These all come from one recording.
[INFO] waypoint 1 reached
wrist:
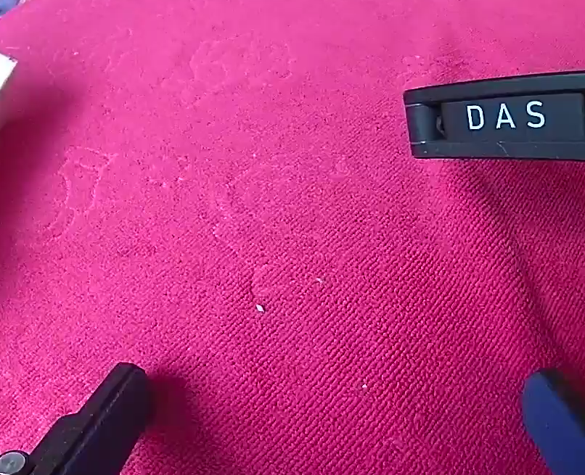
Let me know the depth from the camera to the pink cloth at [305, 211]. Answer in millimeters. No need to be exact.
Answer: approximately 144mm
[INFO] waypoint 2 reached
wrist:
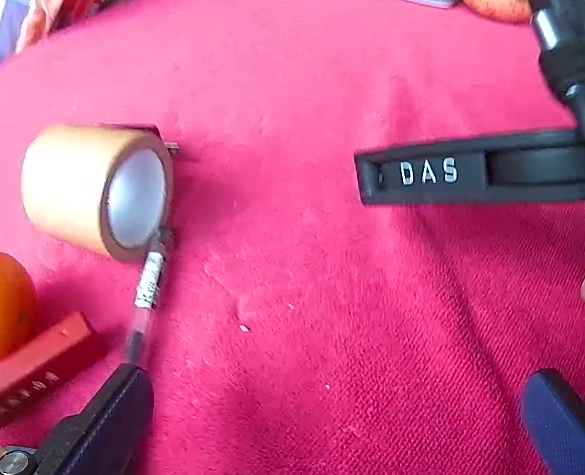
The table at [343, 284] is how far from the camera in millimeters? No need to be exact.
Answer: approximately 166mm
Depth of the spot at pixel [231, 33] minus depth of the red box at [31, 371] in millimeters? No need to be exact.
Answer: approximately 205mm
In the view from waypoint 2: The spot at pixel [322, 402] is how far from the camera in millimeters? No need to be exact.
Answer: approximately 135mm
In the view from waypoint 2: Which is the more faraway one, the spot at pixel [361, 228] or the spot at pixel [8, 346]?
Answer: the spot at pixel [361, 228]
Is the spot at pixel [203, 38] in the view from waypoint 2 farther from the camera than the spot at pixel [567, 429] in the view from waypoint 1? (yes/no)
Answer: yes
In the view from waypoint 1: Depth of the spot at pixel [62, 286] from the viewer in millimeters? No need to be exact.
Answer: approximately 134mm
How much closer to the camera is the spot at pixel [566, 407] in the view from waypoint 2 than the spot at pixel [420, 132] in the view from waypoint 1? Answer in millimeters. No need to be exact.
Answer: 29mm
